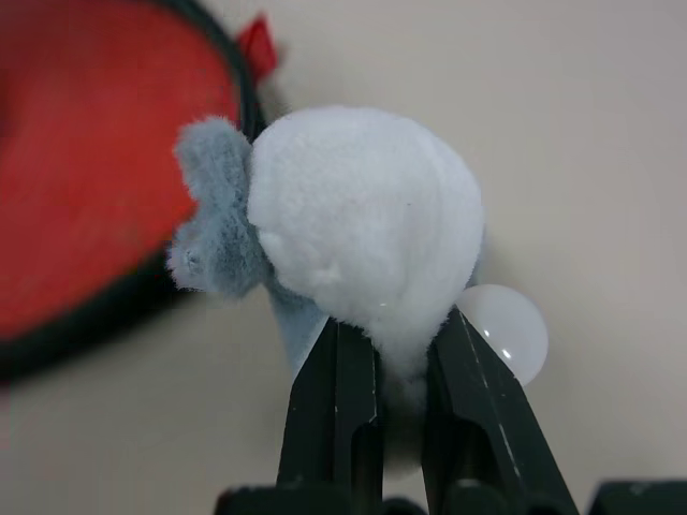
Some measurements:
> Quick one: depth of the spot at (386, 266) in cm? No need to be exact. Digits only.
7
> What depth would a depth sensor at the camera report for the spot at (392, 177) in cm? No need to be exact. Digits only.
7
> Estimate the distance from the camera to the spot at (497, 414). In cm, please. No need to be exact. Digits only.
6
> quick q: the spot at (61, 283) under 9.9 cm from the cam?
Nope.
> What's the length of the vector from the spot at (20, 124) to the spot at (392, 177) in cm? No need to be exact. Digits only.
16
